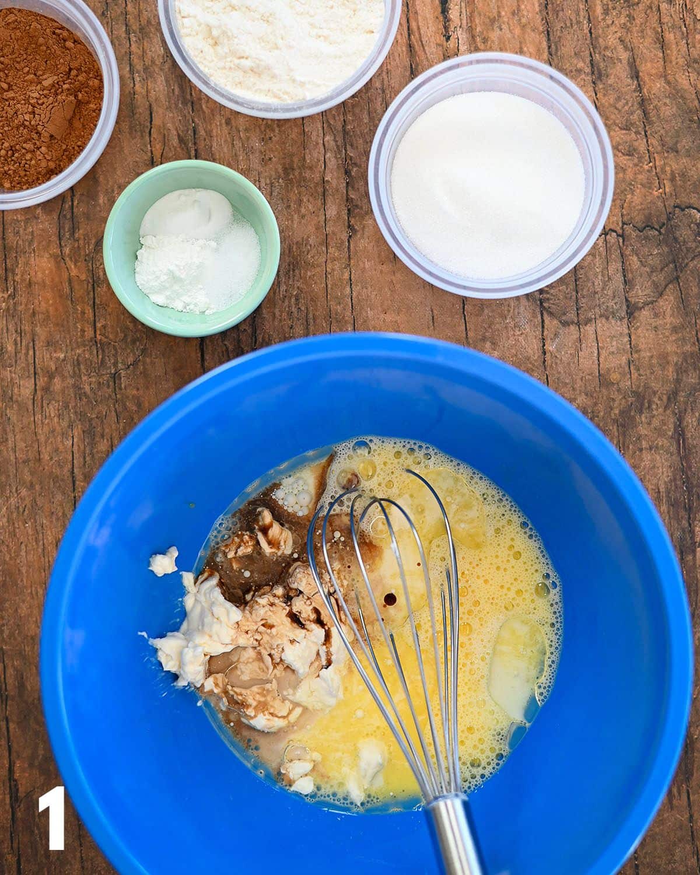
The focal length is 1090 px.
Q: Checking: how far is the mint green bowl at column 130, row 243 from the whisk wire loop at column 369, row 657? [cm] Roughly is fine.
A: 22 cm
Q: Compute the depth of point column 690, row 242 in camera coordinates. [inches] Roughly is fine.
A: 21 in
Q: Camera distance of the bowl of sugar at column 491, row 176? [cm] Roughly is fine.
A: 51 cm
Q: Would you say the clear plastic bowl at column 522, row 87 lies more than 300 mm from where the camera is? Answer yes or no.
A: yes
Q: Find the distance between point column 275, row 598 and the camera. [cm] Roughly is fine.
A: 51 cm
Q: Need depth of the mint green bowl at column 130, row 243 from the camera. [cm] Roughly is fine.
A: 51 cm
